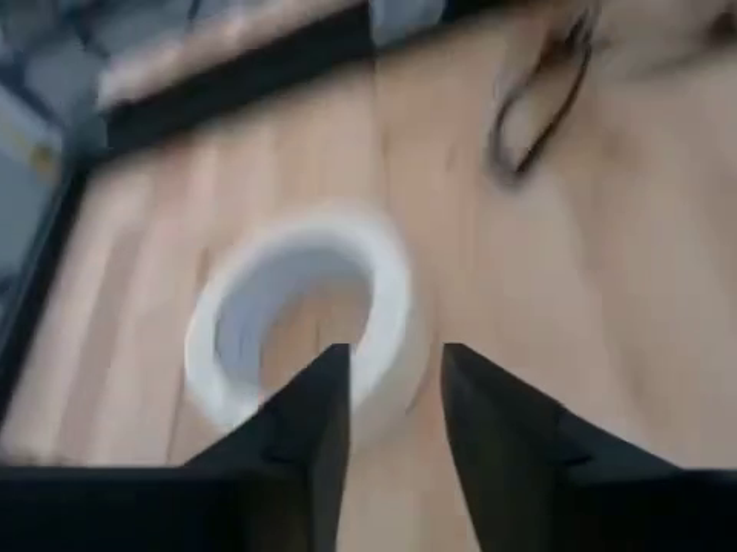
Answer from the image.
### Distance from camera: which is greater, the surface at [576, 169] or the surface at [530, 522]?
the surface at [576, 169]

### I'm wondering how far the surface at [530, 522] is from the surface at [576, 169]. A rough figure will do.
222 millimeters

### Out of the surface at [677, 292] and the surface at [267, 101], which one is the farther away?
the surface at [267, 101]

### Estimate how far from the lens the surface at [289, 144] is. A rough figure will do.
354 millimeters

